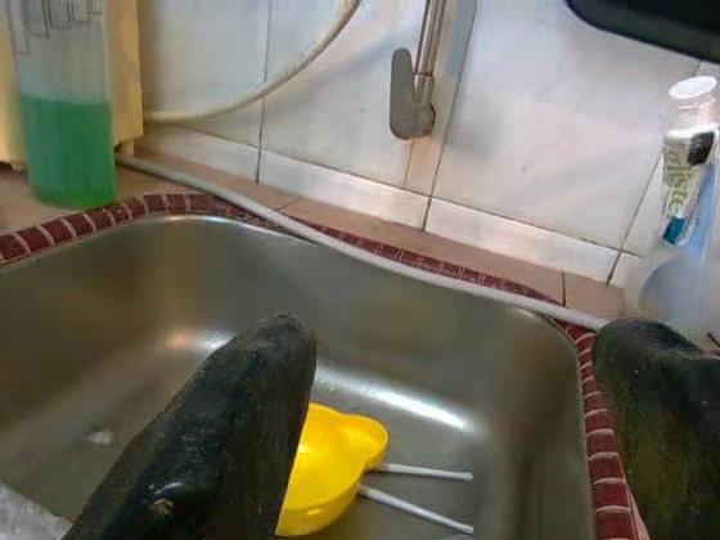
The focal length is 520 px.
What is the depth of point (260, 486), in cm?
7.2
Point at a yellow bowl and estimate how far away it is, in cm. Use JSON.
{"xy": [341, 444], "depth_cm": 41.8}
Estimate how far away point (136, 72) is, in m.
0.51
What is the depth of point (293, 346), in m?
0.09
